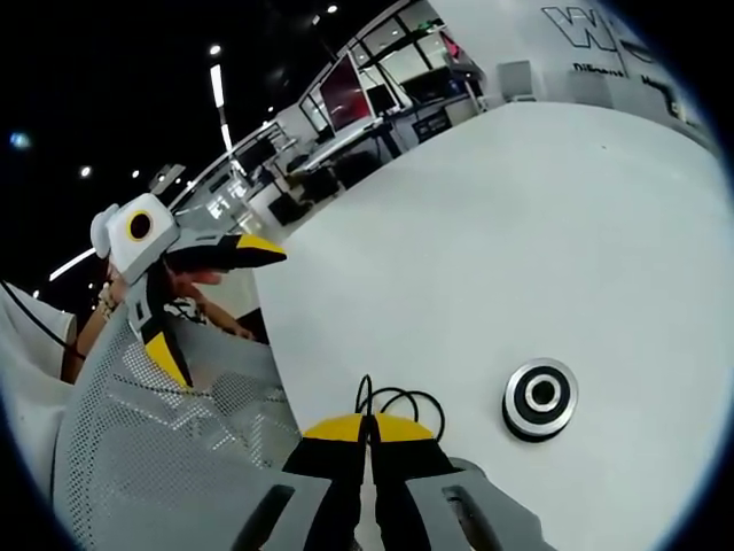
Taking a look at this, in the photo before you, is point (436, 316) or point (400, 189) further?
point (400, 189)

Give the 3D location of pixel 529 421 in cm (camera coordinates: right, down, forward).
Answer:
(7.7, 6.1, 8.6)

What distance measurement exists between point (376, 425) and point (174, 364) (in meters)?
0.139

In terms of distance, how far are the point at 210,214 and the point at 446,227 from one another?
5.835 m

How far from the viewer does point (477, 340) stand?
15.1 cm

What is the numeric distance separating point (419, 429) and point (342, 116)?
0.882 metres

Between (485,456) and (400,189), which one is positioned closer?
(485,456)

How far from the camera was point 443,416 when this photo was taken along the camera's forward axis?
12.7 cm

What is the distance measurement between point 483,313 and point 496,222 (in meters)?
0.117

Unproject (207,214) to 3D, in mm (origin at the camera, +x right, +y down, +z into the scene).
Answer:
(-3667, -1844, 4399)

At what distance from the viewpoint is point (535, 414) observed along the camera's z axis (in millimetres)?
86

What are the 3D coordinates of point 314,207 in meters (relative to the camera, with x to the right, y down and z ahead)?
(-0.826, -1.348, 3.480)

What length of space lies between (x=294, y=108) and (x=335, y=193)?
10.329 ft

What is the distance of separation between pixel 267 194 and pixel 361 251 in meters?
3.813

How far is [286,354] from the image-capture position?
0.239 meters

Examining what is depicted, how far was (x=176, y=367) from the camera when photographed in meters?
0.121

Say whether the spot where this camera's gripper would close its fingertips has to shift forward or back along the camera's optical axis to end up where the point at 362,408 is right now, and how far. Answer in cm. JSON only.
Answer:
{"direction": "forward", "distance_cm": 3.2}

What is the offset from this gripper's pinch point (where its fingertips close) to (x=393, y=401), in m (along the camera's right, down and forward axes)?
(0.013, 0.008, 0.025)

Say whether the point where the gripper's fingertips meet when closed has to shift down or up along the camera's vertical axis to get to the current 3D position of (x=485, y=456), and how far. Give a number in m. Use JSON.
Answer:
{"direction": "down", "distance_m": 0.025}

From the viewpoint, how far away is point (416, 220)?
29.3 centimetres

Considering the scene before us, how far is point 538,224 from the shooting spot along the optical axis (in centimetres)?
18.8

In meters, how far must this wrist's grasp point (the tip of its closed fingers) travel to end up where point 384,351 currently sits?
0.062

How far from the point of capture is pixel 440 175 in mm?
364

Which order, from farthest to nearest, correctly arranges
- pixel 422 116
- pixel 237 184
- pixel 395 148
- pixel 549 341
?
1. pixel 237 184
2. pixel 422 116
3. pixel 395 148
4. pixel 549 341

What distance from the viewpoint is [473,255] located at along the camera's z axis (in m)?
0.206

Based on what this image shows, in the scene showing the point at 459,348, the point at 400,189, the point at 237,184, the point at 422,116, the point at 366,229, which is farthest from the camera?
the point at 237,184
